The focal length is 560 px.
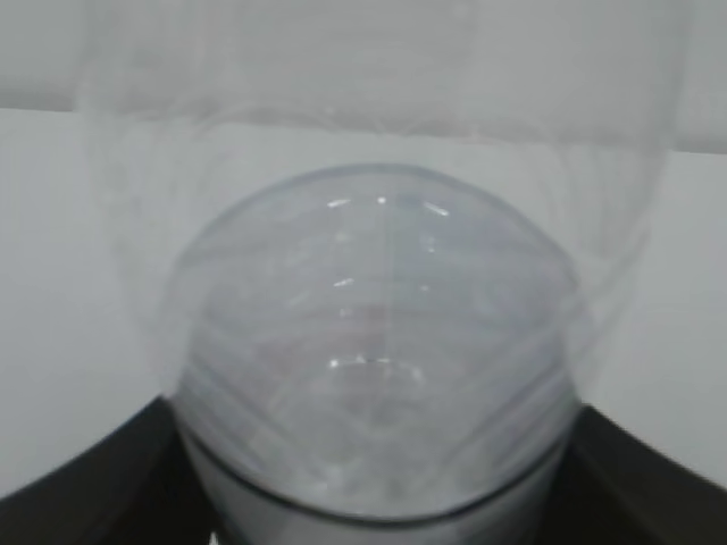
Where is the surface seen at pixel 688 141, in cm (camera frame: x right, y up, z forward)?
(20.6, 7.1, 35.9)

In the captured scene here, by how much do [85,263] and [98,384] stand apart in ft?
0.25

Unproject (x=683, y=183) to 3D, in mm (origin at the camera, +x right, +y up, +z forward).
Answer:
(186, 40, 330)

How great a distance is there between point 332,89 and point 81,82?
0.17m

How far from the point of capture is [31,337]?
9.86 inches

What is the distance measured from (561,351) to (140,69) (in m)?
0.30

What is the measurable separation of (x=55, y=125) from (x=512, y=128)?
0.30 m

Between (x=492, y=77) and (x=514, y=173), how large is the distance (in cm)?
5.9

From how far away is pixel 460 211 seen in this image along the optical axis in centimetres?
31.7

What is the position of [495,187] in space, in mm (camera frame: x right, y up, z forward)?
(78, 39, 338)

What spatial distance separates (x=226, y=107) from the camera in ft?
1.18

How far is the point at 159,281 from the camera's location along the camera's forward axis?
0.28 metres

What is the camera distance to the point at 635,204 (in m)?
0.32

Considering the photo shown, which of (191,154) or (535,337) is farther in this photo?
(191,154)

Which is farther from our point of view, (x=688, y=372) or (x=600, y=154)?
(x=600, y=154)

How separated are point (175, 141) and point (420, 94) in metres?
0.16

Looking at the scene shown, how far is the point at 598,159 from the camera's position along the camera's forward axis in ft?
1.15

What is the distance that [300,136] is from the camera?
0.36 meters

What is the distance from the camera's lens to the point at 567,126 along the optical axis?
353 mm

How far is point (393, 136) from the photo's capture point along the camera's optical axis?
362 millimetres

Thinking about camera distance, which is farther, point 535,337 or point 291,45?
point 291,45
